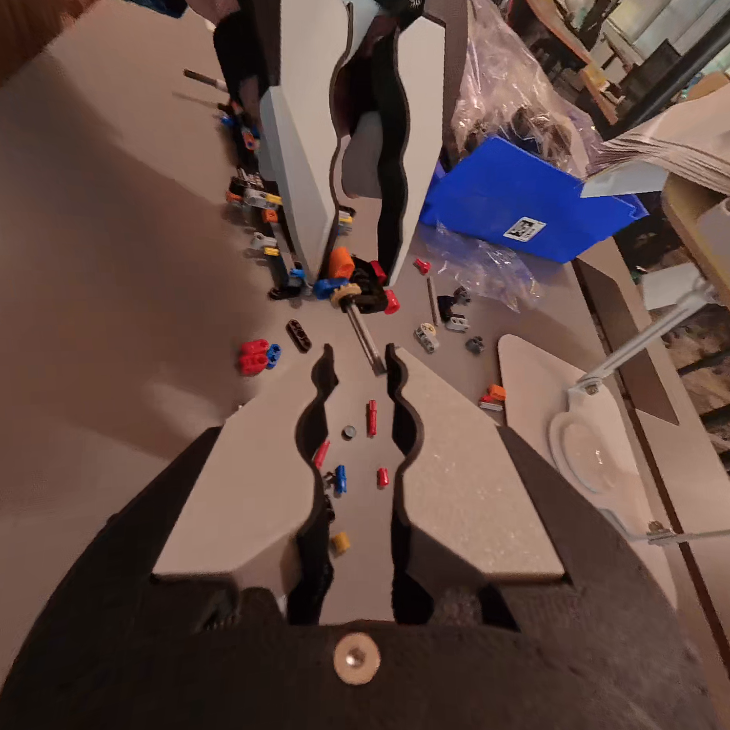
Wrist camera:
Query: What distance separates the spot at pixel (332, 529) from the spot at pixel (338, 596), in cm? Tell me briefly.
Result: Between the spot at pixel (332, 529) and the spot at pixel (338, 596), the distance is 3.1 cm.
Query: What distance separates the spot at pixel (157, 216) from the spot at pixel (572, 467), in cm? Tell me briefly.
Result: Between the spot at pixel (157, 216) and the spot at pixel (572, 467), the distance is 35.2 cm.
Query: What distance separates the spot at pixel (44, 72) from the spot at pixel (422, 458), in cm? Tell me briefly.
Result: Between the spot at pixel (44, 72) and the spot at pixel (422, 458), the distance is 35.4 cm.
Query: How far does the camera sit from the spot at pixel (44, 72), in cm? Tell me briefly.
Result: The spot at pixel (44, 72) appears at a camera distance of 26.6 cm.
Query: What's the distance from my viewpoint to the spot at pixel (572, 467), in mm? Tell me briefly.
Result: From the lens, the spot at pixel (572, 467) is about 315 mm away.
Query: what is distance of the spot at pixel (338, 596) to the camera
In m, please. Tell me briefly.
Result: In camera coordinates, the spot at pixel (338, 596) has a depth of 0.186 m.
